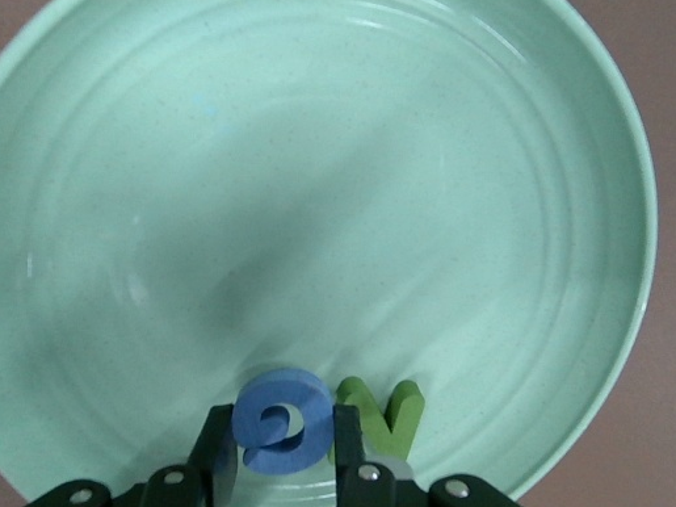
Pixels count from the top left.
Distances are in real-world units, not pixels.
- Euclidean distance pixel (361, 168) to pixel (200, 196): 47 mm
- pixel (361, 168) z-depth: 150 mm
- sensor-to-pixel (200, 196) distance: 142 mm
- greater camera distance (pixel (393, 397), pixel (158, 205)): Pixel (393, 397)
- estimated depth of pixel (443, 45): 138 mm
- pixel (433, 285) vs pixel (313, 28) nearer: Pixel (313, 28)
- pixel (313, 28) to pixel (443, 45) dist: 36 mm
